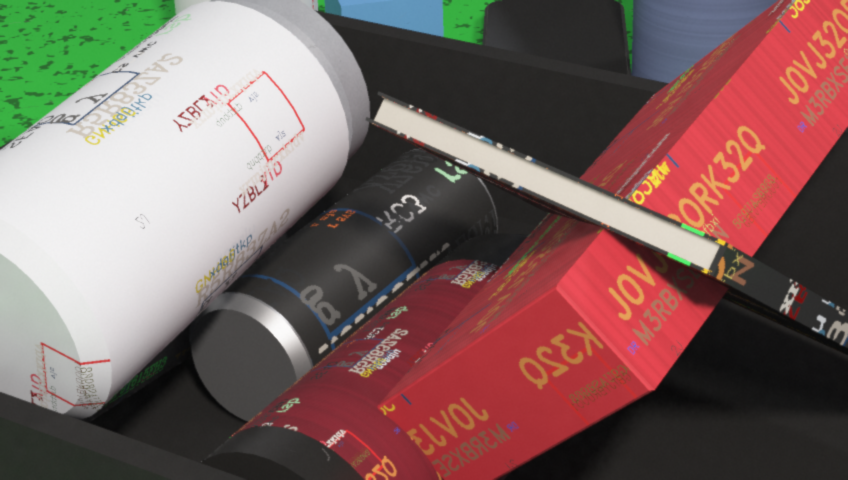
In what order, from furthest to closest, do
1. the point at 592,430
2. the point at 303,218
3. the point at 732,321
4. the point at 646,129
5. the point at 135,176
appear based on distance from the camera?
the point at 303,218
the point at 732,321
the point at 592,430
the point at 646,129
the point at 135,176

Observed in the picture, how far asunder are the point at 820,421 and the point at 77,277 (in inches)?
10.56

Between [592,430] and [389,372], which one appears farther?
[592,430]

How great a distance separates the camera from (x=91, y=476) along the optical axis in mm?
527

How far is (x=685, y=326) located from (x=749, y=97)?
8.9cm

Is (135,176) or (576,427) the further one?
(135,176)

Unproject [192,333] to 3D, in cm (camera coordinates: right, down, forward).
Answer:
(-8.0, 3.2, 64.8)

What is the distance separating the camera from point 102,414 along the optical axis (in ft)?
2.186

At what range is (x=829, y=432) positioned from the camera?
0.642 metres

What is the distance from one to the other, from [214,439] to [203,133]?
126mm

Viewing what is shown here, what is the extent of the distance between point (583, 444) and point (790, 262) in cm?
13.3

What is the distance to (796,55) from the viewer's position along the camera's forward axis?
0.573 metres

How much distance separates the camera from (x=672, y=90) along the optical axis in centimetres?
63.9

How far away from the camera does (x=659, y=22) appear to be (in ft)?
2.815

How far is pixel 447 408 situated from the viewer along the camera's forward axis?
531 millimetres

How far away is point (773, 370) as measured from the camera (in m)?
0.677

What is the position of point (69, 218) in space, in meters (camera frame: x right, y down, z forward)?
(-0.102, -0.006, 0.539)
